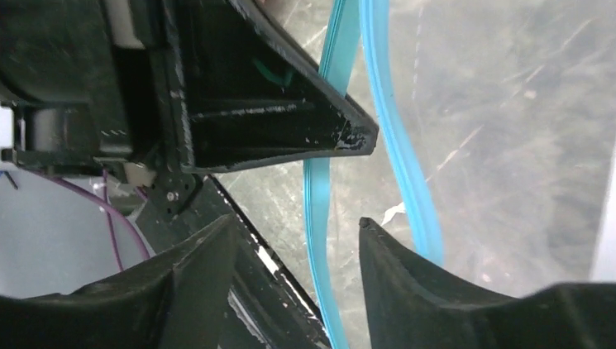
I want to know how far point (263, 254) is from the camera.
37 cm
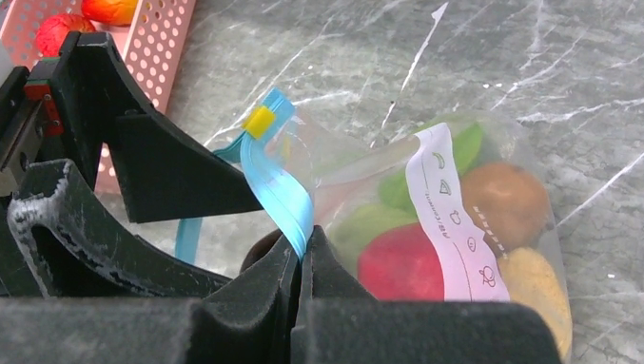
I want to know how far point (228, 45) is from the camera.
47 cm
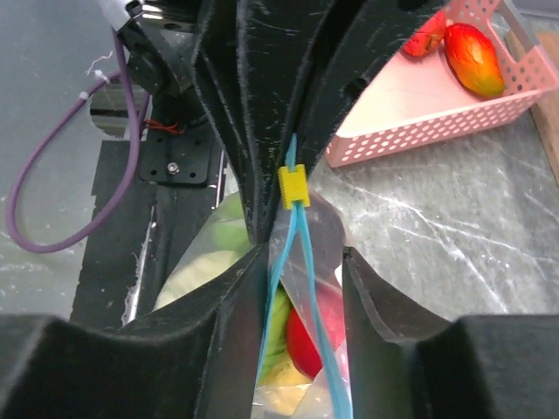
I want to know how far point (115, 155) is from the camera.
42 cm
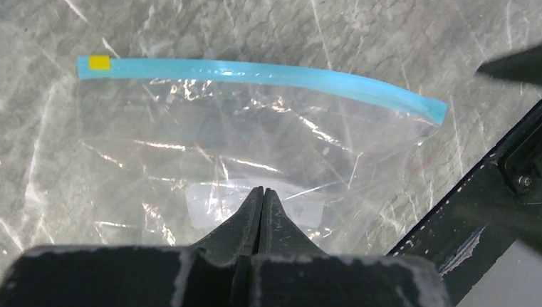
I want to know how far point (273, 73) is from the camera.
23 cm
